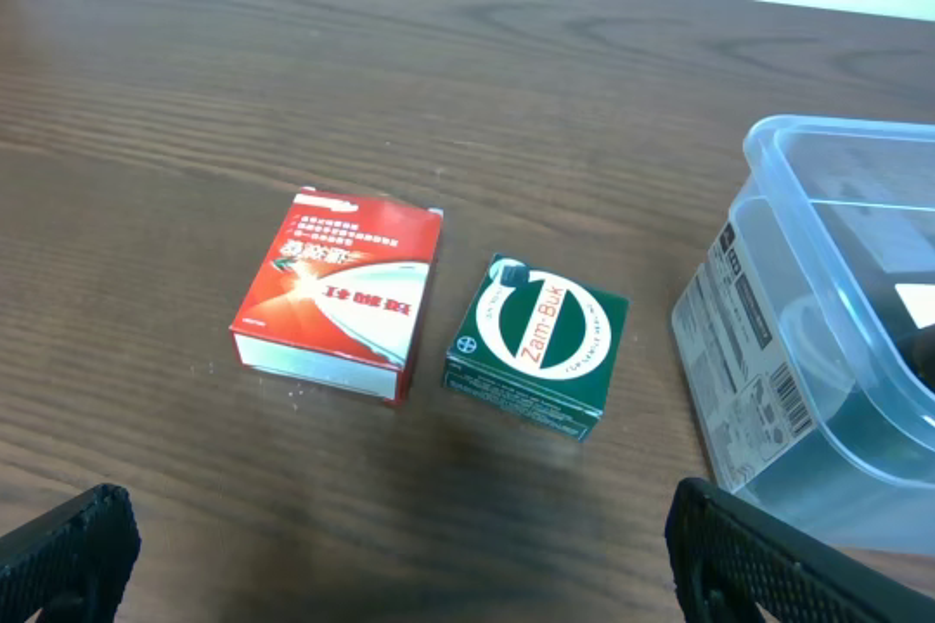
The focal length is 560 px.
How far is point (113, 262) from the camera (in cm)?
27.6
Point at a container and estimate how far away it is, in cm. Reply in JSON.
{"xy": [806, 314], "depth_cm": 16.2}
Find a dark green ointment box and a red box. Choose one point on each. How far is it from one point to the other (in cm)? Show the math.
Dark green ointment box: at (535, 340), depth ~ 22.7 cm
Red box: at (324, 326), depth ~ 22.3 cm
Difference in the image plane ~ 8.5 cm
Depth difference = 22.7 - 22.3 = 0.4 cm
Straight-line distance = sqrt(difference in the image plane**2 + depth difference**2) = sqrt(8.5**2 + 0.4**2) = 8.5 cm
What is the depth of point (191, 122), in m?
0.348
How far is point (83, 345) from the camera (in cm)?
24.6
